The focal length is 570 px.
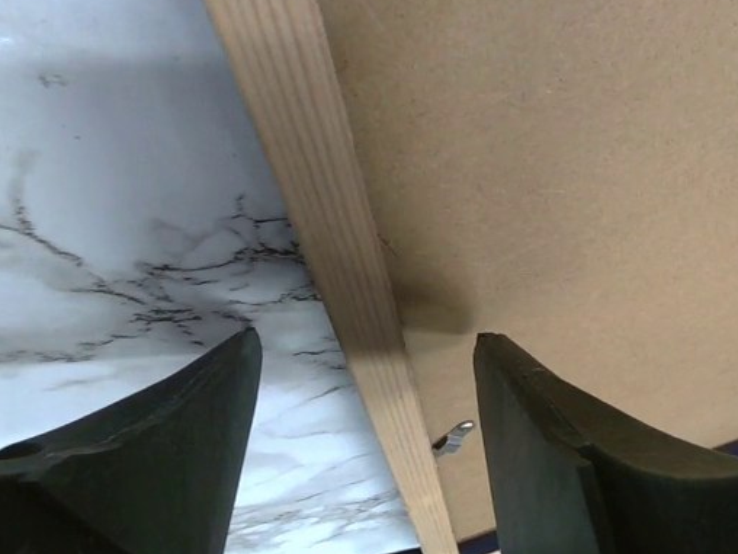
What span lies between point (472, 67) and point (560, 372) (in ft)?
0.399

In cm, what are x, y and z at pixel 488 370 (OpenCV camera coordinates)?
(2.8, 2.1, 13.0)

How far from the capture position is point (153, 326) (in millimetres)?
141

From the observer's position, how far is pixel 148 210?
11.9 cm

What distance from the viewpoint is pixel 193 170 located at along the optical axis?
115 mm

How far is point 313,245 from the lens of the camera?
4.58 inches

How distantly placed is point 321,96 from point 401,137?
0.090 feet

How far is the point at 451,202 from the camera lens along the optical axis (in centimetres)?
13.3

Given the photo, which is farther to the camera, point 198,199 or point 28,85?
point 198,199

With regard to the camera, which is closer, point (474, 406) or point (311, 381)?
point (311, 381)

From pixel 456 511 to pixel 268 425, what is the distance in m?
0.111

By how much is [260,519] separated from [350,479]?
3.9cm

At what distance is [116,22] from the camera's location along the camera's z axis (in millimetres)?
94

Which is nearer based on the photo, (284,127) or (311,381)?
(284,127)

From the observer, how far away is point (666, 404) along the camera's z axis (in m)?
0.233

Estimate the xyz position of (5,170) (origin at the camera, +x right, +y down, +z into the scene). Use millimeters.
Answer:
(-66, -19, 106)

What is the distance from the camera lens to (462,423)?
0.658 ft

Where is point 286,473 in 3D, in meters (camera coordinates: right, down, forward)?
(-0.029, 0.070, 0.205)

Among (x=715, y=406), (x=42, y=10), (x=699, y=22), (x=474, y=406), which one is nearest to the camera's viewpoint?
(x=42, y=10)

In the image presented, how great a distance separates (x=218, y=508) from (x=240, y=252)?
5.5 cm

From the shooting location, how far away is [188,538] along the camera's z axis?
0.097m

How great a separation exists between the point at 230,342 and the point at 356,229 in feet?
0.137

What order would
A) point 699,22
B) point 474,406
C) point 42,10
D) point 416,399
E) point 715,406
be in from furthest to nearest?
point 715,406 → point 474,406 → point 416,399 → point 699,22 → point 42,10
